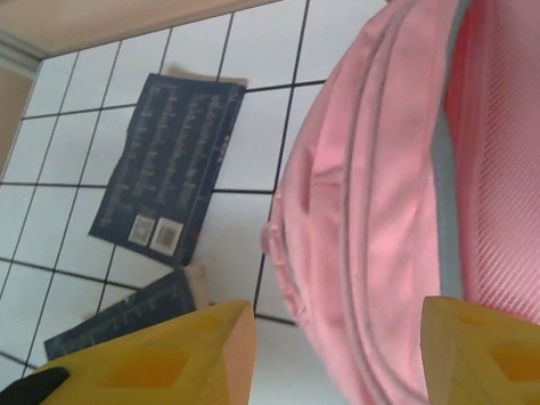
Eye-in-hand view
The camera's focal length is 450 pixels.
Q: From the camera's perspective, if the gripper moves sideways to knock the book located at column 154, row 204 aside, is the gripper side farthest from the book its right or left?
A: Right
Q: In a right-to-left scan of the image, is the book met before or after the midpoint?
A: After
